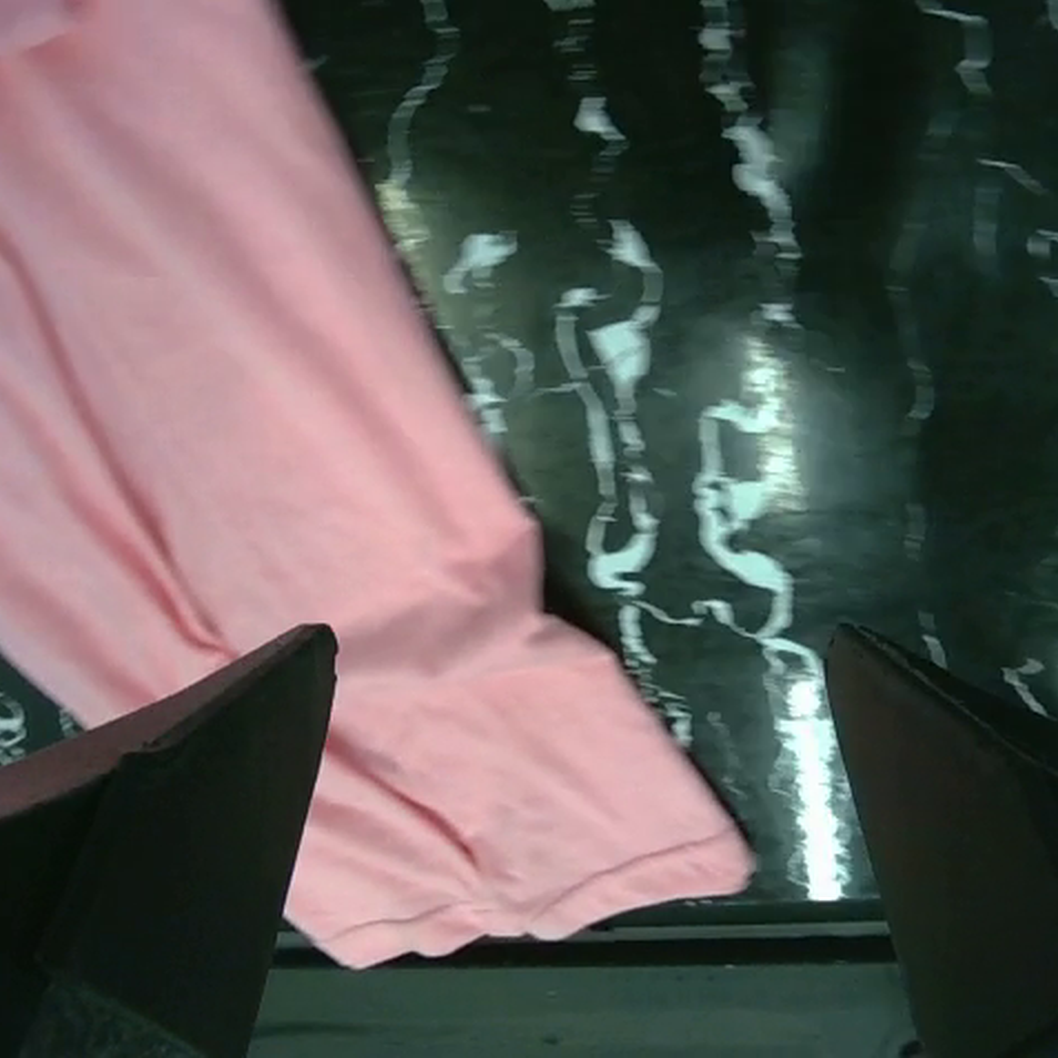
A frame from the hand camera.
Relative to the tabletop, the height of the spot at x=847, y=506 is 0 mm.
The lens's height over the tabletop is 248 mm.
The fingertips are 130 mm off the tabletop.
